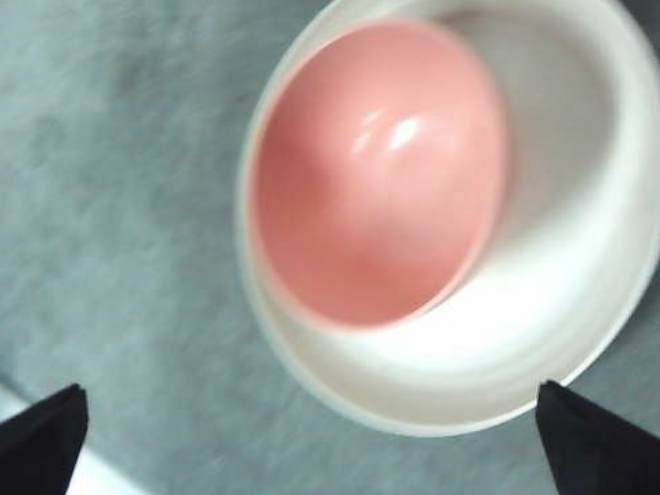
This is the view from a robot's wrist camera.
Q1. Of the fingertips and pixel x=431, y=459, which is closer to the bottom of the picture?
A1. Pixel x=431, y=459.

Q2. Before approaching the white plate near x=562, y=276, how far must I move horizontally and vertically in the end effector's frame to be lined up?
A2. 10.0 cm to the right and 2.5 cm down.

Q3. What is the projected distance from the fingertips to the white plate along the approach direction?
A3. About 12.2 cm.

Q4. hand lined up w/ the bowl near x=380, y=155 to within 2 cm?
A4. No.

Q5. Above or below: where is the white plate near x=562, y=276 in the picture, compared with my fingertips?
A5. Above.

